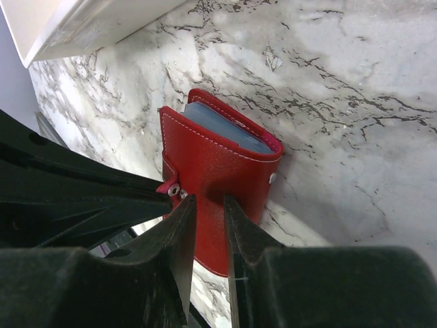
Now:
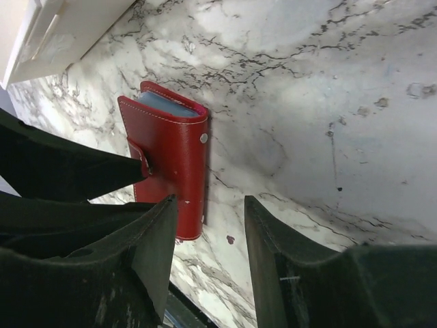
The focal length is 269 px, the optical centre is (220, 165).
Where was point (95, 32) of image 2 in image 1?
[143, 19]
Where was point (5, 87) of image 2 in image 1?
[26, 66]
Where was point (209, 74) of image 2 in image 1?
[294, 101]
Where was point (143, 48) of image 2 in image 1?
[203, 49]
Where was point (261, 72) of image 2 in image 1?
[380, 119]
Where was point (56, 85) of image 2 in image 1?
[81, 64]
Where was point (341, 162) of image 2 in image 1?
out of view
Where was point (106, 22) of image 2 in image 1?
[160, 9]
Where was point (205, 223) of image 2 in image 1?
hidden
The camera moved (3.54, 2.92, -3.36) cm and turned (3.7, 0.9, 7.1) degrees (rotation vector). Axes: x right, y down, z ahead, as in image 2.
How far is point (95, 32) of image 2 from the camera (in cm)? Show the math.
Same point in image 1: (143, 19)
Lens distortion: small
With the camera's turn undone = (143, 19) rotated by (-3.7, -0.9, -7.1) degrees = (125, 51)
Shift in x = 125 - 95 = 30 px
Pixels from centre = 125 - 220 = -95 px
Depth = (focal length * move right - pixels from centre * move ahead) / shift = (269 * 3.54 - (-95) * (-3.36)) / 30 = (952.26 - 319.2) / 30 = 633.06 / 30 = 21.1 cm
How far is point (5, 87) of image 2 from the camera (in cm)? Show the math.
Same point in image 1: (26, 66)
Lens distortion: small
With the camera's turn undone = (26, 66) rotated by (-3.7, -0.9, -7.1) degrees = (14, 109)
Shift in y = 109 - 87 = 22 px
Pixels from centre = 109 - 165 = -56 px
Depth = (focal length * move down - pixels from centre * move ahead) / shift = (269 * 2.92 - (-56) * (-3.36)) / 22 = (785.48 - 188.16) / 22 = 597.32 / 22 = 27.2 cm
